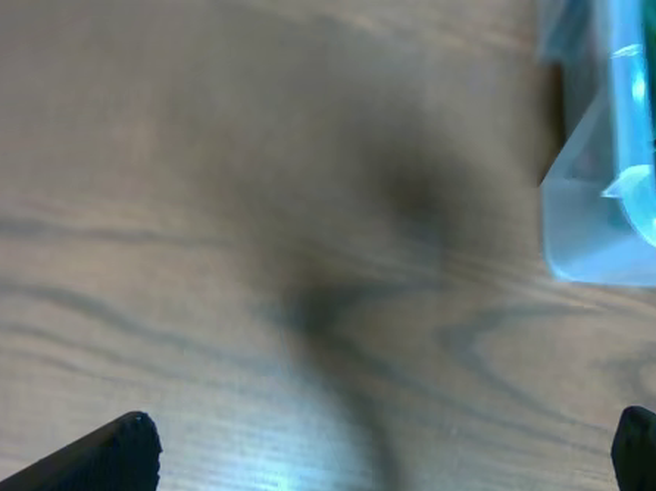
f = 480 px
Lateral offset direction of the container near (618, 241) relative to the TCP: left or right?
right
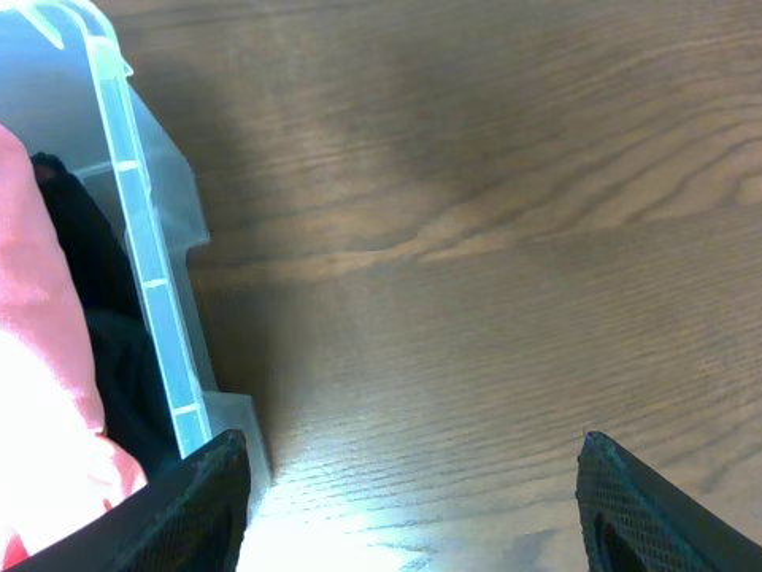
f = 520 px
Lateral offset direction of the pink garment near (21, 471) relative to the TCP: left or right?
left
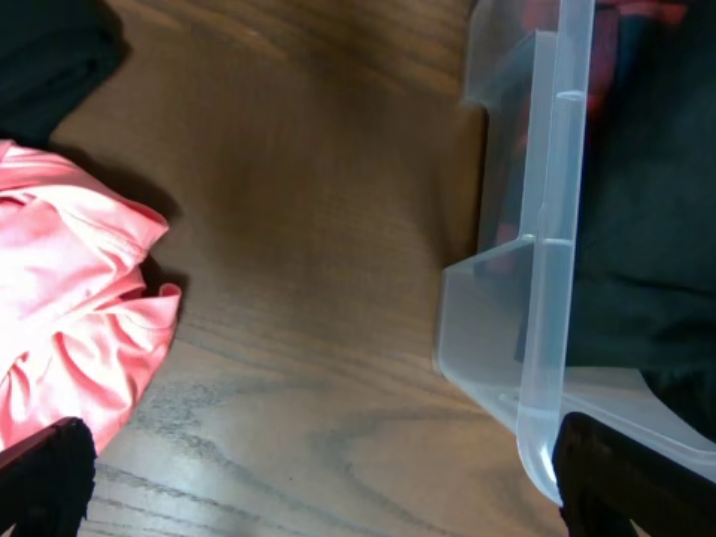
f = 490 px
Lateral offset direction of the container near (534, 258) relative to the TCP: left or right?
right
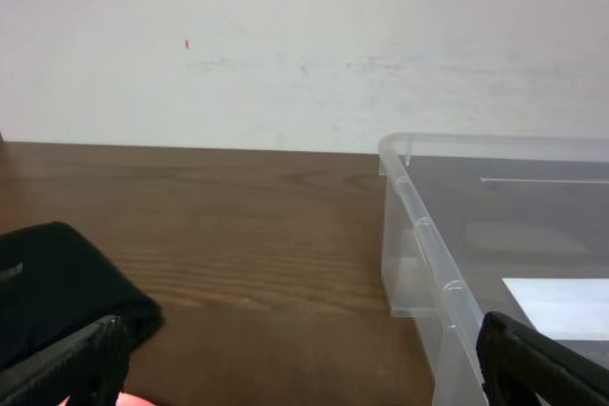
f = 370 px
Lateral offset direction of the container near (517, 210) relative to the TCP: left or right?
right
